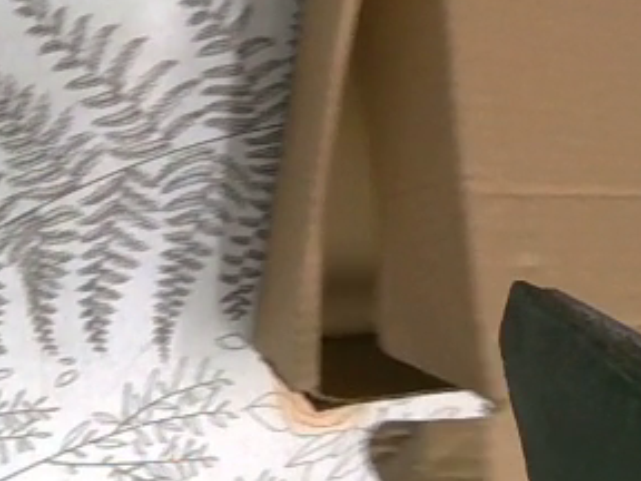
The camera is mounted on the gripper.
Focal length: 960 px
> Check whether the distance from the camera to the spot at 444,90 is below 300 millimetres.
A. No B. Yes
B. Yes
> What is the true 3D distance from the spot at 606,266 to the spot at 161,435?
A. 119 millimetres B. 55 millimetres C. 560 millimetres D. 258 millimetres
A. 119 millimetres
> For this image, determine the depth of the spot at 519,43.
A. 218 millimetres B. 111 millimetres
A. 218 millimetres
